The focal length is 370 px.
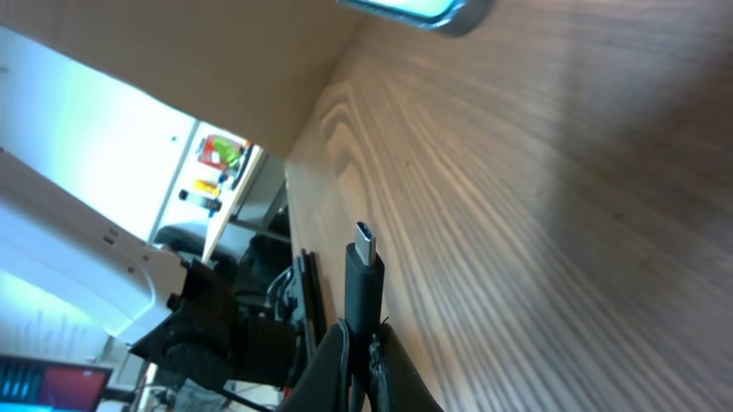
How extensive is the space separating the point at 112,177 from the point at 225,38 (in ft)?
5.859

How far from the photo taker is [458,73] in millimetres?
349

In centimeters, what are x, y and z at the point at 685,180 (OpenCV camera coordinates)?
(14.2, -1.1, 16.1)

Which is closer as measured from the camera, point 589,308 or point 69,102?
point 589,308

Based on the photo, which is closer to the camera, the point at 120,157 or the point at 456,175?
the point at 456,175

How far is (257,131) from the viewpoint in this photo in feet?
2.553

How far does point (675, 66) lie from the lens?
0.599 ft

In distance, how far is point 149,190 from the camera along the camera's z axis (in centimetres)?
210.3

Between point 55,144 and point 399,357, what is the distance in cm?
250.5

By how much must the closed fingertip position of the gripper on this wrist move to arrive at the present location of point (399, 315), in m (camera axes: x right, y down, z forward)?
(0.029, 0.054, 0.203)

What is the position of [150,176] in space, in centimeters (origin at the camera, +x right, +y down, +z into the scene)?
(-119.3, -15.7, 207.4)

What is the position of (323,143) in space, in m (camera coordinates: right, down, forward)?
(-0.067, -0.104, 0.631)

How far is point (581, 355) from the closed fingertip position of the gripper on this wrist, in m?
0.134

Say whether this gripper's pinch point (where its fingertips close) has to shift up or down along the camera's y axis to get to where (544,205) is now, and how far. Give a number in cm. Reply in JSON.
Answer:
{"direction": "up", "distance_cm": 3.4}

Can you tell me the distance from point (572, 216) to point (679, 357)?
7.9cm

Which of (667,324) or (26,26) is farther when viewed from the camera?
(26,26)

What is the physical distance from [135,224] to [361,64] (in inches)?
81.70

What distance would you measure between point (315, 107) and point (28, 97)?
1.940m

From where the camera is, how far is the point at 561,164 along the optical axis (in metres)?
0.218

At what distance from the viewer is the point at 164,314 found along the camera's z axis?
0.919 feet

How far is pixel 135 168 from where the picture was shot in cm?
204.5

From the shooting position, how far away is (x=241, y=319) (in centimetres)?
34.4

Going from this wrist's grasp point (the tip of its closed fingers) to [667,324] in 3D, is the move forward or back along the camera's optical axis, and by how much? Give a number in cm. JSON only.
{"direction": "forward", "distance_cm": 5.5}

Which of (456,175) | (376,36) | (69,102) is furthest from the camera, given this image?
(69,102)

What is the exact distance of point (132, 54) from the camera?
676 mm

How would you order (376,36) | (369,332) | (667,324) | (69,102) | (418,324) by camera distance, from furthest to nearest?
(69,102) → (376,36) → (418,324) → (667,324) → (369,332)

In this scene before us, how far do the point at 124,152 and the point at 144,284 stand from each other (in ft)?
6.880
